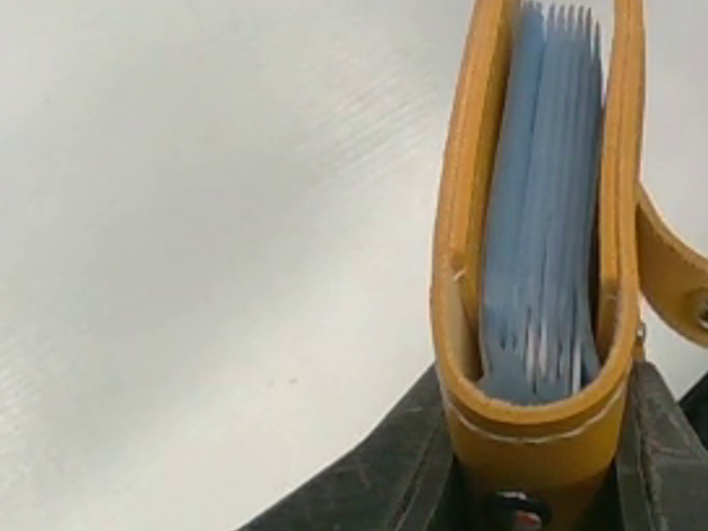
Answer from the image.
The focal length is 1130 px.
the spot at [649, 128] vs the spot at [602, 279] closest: the spot at [602, 279]
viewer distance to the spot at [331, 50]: 53.5 centimetres
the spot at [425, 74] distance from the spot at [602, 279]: 44.9 centimetres
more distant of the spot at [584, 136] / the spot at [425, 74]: the spot at [425, 74]
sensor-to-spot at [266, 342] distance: 48.9 centimetres
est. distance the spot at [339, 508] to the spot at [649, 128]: 51.5 centimetres
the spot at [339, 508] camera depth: 9.4 centimetres
